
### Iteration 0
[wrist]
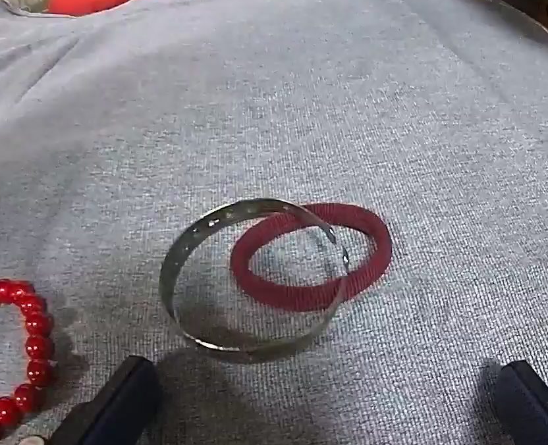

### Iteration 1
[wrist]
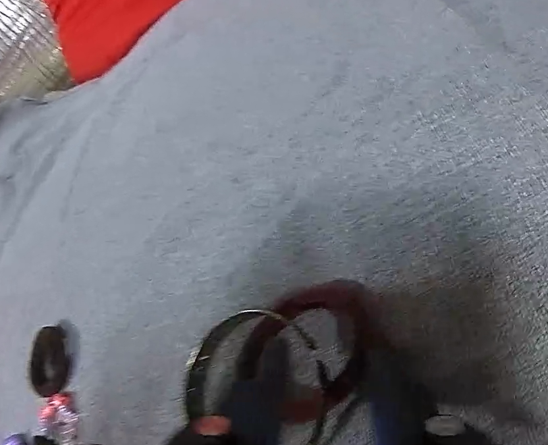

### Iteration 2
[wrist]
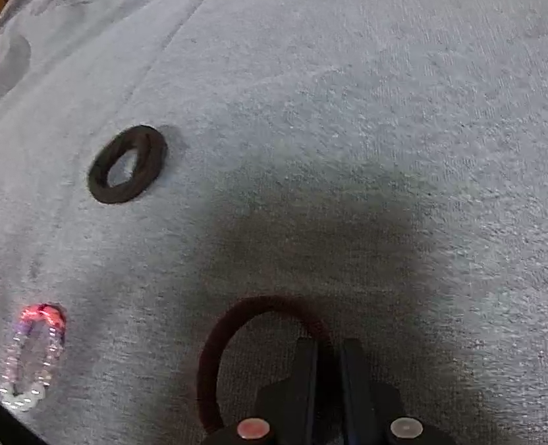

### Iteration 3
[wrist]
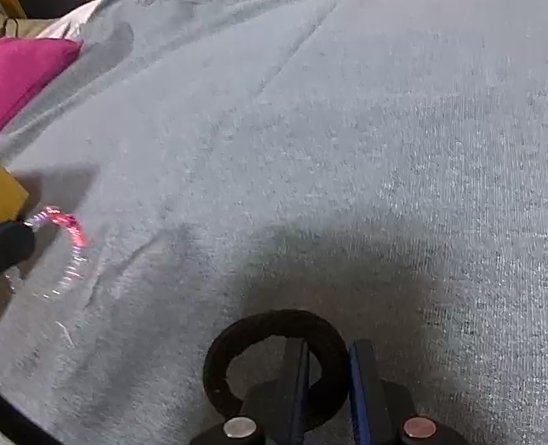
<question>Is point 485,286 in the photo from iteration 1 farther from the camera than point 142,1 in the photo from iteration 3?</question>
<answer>no</answer>
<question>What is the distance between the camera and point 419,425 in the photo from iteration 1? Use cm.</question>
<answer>7.6</answer>
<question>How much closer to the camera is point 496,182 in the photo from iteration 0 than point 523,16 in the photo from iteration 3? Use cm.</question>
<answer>14.5</answer>
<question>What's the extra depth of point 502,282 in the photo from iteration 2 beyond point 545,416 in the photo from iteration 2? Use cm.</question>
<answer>2.7</answer>
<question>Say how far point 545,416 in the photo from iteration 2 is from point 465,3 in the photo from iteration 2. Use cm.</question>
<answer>23.0</answer>
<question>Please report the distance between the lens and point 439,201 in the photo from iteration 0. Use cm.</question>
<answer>14.8</answer>
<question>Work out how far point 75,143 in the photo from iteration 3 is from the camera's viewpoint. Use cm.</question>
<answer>38.6</answer>
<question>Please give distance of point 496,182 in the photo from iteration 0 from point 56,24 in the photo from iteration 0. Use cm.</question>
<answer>56.5</answer>
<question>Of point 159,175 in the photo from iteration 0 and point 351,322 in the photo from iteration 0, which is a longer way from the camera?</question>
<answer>point 159,175 in the photo from iteration 0</answer>
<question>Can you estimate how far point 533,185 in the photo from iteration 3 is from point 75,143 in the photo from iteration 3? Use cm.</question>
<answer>40.5</answer>
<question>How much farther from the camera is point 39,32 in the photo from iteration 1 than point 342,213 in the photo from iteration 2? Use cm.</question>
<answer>64.1</answer>
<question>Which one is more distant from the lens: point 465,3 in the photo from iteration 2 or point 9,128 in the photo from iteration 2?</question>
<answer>point 9,128 in the photo from iteration 2</answer>
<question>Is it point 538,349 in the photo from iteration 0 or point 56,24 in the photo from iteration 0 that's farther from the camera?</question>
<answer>point 56,24 in the photo from iteration 0</answer>
